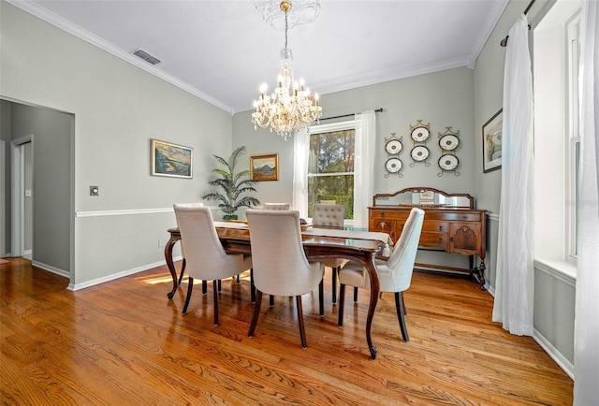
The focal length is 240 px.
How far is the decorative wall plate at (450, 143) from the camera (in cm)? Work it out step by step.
Edges: (438, 142), (459, 142)
Actual size ≈ 29.7 cm
Size in the image = 459 − 438 = 21 px
Depth = focal length × actual size ÷ size in the image = 240 × 29.7 ÷ 21 = 339.4 cm
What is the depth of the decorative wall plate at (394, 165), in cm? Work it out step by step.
Edges: (384, 165), (402, 165)
Actual size ≈ 27.6 cm
Size in the image = 402 − 384 = 18 px
Depth = focal length × actual size ÷ size in the image = 240 × 27.6 ÷ 18 = 368.0 cm
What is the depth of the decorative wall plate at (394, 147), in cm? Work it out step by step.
Edges: (384, 147), (402, 147)
Actual size ≈ 27.6 cm
Size in the image = 402 − 384 = 18 px
Depth = focal length × actual size ÷ size in the image = 240 × 27.6 ÷ 18 = 368.0 cm
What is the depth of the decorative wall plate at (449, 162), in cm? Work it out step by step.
Edges: (437, 162), (459, 162)
Actual size ≈ 30.1 cm
Size in the image = 459 − 437 = 22 px
Depth = focal length × actual size ÷ size in the image = 240 × 30.1 ÷ 22 = 328.4 cm
